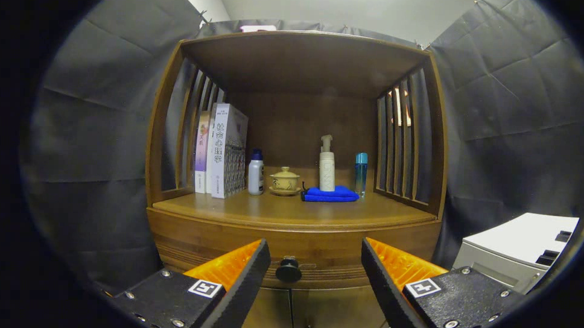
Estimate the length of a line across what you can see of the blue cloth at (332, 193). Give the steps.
Actual size ≈ 12.6 cm
Endpoints: (304, 193), (356, 193)
Size in pixels = 356 - 304 = 52 px
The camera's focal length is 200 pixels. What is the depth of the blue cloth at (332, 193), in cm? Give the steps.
Distance = focal length · actual size / size in pixels = 200 · 12.6 / 52 = 48.5 cm
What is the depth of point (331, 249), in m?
0.278
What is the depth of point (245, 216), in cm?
30.5
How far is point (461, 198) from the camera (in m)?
0.847
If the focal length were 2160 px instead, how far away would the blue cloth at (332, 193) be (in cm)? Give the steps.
Distance = focal length · actual size / size in pixels = 2160 · 12.6 / 52 = 523.4 cm
